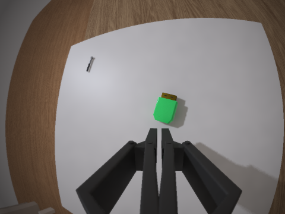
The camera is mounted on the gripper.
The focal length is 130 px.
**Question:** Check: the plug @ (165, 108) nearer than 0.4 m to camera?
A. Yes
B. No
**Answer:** A. Yes

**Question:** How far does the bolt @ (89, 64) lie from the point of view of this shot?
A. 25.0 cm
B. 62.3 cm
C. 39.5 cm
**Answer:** A. 25.0 cm

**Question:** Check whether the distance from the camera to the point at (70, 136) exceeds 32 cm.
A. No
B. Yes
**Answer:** A. No

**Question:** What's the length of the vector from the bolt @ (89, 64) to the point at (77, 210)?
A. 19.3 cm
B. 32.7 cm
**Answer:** B. 32.7 cm

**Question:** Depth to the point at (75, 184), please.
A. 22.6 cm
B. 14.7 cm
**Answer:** A. 22.6 cm

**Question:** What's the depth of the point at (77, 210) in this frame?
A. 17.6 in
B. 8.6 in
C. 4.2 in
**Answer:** B. 8.6 in

